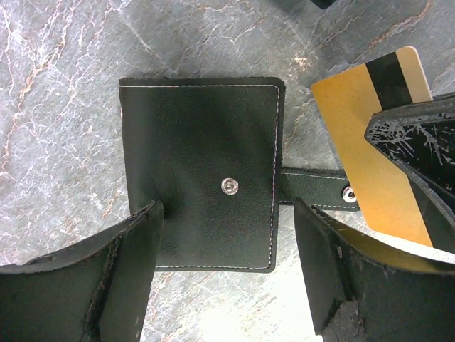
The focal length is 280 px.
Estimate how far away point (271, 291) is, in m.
0.179
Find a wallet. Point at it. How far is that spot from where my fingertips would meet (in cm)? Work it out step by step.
Where the fingertips would meet: at (227, 208), depth: about 14.9 cm
Wallet: at (200, 142), depth: about 13.5 cm
Forward = object depth - fingertip depth = 13.5 - 14.9 = -1.4 cm
Right of the fingertips: about -1.3 cm
Down from the fingertips: about -3.4 cm
Distance = sqrt(forward^2 + right^2 + down^2) = sqrt((-1.4)^2 + (-1.3)^2 + (-3.4)^2) = 3.9 cm
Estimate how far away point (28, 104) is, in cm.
14.3
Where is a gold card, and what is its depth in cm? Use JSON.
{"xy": [355, 142], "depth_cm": 12.7}
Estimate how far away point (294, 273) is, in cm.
17.4
